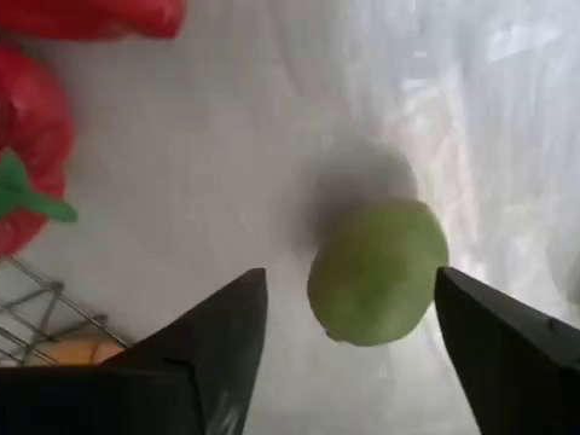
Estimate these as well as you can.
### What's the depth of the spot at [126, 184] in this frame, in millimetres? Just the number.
155

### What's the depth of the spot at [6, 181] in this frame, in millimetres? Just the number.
101

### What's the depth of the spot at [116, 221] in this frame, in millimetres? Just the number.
166

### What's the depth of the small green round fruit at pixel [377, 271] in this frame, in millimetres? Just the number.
127

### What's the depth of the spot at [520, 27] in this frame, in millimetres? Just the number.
122

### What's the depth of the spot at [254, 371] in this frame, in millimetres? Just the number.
92

